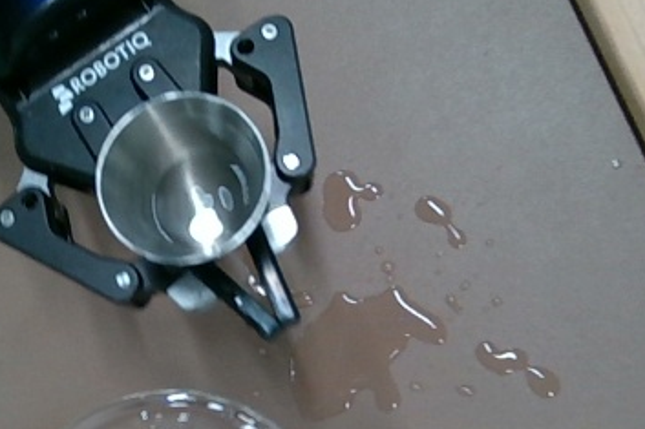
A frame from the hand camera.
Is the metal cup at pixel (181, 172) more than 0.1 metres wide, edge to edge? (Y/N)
N.

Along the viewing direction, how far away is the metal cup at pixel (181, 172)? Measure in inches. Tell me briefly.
Measured from the camera, the metal cup at pixel (181, 172) is 8.0 inches away.

